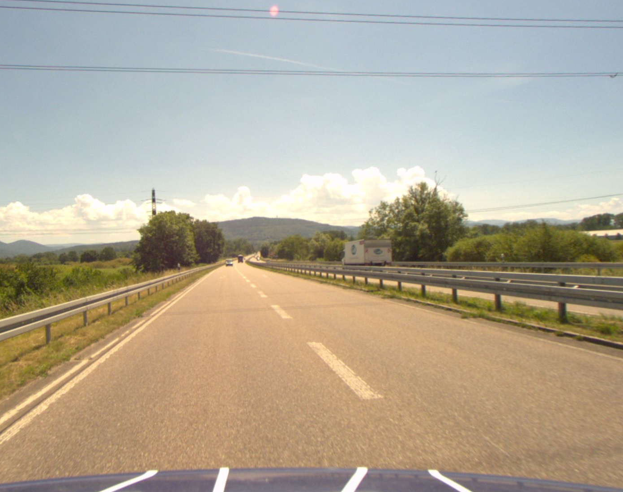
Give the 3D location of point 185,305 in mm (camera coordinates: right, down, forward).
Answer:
(-4641, 2175, 14149)

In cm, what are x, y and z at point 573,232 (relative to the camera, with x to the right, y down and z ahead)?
(2548, -118, 4812)

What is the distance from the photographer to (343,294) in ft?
57.6

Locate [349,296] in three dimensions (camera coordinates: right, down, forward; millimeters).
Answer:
(1326, 2036, 16784)

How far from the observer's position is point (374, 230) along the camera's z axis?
266 ft

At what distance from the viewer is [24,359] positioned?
599 cm

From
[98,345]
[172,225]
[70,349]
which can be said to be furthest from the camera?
[172,225]

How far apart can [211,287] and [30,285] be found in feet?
44.6

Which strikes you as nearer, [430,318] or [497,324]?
[497,324]

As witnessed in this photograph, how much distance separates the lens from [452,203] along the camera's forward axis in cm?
7530

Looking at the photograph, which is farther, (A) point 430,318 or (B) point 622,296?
(A) point 430,318

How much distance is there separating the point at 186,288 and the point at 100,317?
11.5 meters

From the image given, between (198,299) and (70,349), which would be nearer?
(70,349)

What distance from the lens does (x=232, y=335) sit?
8581mm

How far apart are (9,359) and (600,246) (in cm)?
5405

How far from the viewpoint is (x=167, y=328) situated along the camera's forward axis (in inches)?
370

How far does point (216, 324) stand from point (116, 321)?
2688mm

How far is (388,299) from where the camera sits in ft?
49.9

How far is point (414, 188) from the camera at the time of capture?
226 ft

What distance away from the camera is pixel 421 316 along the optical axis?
37.7ft

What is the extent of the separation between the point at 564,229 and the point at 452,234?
47.1 feet

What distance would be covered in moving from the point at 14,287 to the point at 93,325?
2077cm

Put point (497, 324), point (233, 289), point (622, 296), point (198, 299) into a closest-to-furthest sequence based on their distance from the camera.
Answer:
point (622, 296), point (497, 324), point (198, 299), point (233, 289)
